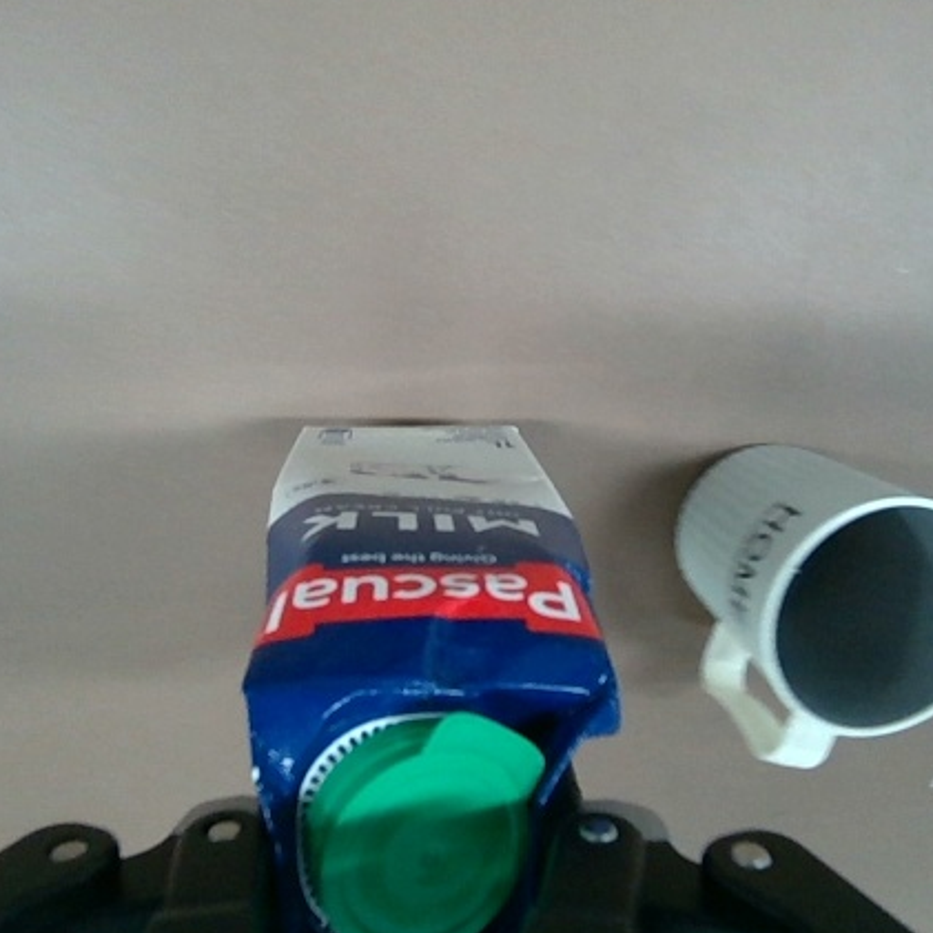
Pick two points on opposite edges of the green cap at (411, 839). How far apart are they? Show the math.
True size ≈ 3.1 cm
Endpoints: (298, 839), (530, 839)
Apparent size = 530 - 298 = 232 px
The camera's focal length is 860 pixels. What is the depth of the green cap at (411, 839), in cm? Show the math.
Distance = focal length · true size / apparent size = 860 · 3.1 / 232 = 11.5 cm
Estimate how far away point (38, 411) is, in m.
0.321
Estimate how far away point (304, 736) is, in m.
0.112
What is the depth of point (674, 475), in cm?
35.6
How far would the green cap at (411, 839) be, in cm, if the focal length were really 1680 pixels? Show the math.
Distance = focal length · true size / apparent size = 1680 · 3.1 / 232 = 22.4 cm
